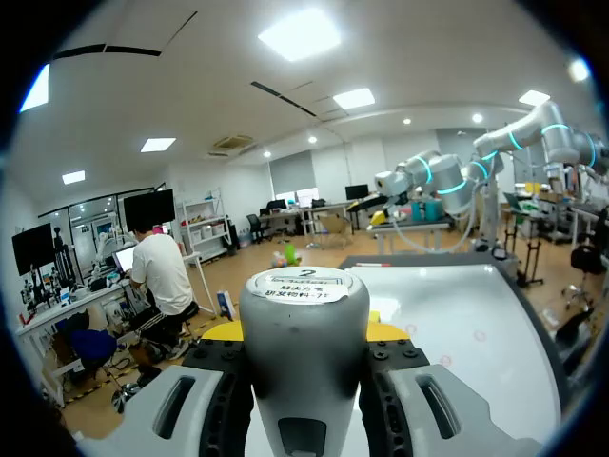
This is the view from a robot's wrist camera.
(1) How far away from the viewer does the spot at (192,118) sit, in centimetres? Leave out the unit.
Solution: 230.0
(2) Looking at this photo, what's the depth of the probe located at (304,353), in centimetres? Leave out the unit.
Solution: 6.0
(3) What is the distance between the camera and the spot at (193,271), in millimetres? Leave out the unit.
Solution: 3819
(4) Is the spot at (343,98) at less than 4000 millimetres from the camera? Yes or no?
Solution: Yes
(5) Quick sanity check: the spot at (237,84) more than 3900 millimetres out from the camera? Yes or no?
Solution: No
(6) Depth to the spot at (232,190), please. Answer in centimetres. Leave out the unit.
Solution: 517.0
